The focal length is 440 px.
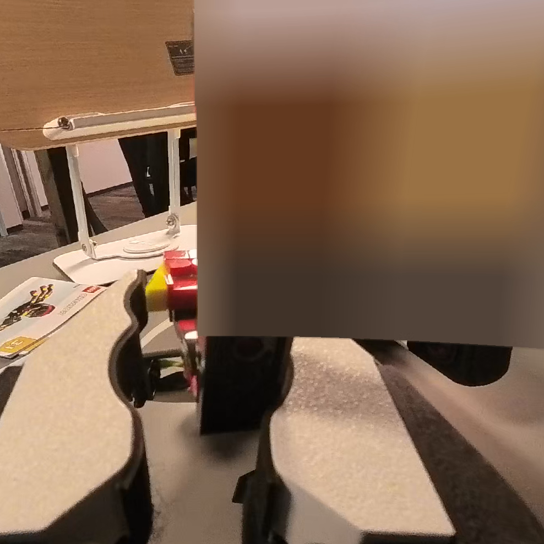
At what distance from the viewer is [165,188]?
8.208ft

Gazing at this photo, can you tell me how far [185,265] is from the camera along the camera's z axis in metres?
0.141

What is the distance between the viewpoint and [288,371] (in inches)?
3.77

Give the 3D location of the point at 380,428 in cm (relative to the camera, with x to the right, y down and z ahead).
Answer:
(1.9, 2.9, 8.1)

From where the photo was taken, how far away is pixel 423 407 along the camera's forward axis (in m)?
0.088

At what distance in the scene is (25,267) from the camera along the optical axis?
21.46 inches

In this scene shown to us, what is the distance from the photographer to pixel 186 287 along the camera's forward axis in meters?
0.133

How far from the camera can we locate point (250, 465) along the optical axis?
217 mm

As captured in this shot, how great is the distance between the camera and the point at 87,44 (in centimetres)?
48.5

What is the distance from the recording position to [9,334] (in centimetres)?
35.7

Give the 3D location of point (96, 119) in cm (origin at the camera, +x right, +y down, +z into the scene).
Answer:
(-18.9, -15.6, 46.2)
